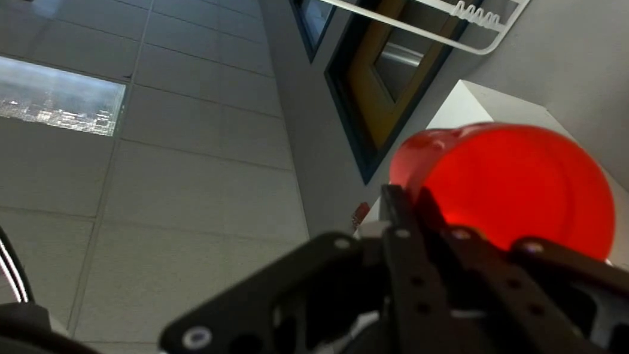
<question>Checking: how far is pixel <519, 15> from my camera right now, in cm? Leave out the unit.</question>
<answer>123</answer>
<question>Which is closer to the camera if you compare pixel <5, 42> and pixel <181, 70>?</question>
<answer>pixel <5, 42></answer>
<question>Pixel <148, 178> is how far from pixel <80, 80>, in cm? Leave out the unit.</question>
<answer>70</answer>
<question>How much further away from here is pixel <80, 80> than pixel <596, 75>, in cm? Leave out the unit.</question>
<answer>118</answer>
<question>100 cm: is pixel <148, 178> farther than that from the camera? Answer yes or no.</question>
<answer>Yes</answer>
<question>Could you tell me how far apart pixel <5, 42> and pixel <519, 15> really are, in cm? Leave out the unit.</question>
<answer>226</answer>
